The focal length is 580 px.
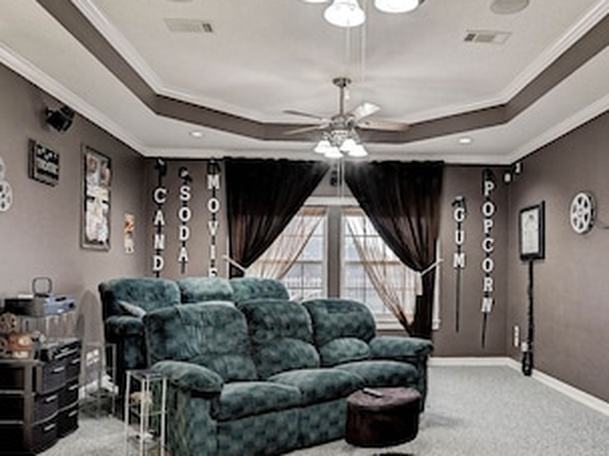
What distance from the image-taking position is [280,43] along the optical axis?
4603mm

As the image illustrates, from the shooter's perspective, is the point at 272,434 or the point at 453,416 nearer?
the point at 272,434

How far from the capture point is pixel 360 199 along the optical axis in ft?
24.2

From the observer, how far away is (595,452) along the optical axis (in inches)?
141

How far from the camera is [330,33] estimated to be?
4383 millimetres

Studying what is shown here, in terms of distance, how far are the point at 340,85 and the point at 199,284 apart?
2280 millimetres

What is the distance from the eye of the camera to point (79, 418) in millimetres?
4770

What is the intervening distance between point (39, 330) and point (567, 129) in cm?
513

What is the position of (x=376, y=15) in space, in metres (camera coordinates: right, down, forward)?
(0.52, -1.43, 4.07)

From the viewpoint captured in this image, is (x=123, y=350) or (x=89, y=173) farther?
(x=89, y=173)

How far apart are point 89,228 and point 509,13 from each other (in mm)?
4159

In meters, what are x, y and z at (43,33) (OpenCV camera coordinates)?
(-1.61, -1.20, 4.00)

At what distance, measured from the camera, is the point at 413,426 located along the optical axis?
3.36m

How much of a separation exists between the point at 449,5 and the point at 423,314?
4291mm

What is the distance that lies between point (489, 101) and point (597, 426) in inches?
127

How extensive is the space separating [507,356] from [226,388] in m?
4.72

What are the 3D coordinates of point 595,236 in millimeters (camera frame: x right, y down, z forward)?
(2645, 75, 4985)

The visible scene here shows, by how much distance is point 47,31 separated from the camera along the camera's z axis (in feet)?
13.0

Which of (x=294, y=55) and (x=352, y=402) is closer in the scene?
(x=352, y=402)

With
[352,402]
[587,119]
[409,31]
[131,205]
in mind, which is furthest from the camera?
[131,205]

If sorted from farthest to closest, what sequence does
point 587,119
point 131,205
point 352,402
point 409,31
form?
point 131,205 → point 587,119 → point 409,31 → point 352,402

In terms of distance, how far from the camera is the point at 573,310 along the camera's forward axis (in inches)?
211

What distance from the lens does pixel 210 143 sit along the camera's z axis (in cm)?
699
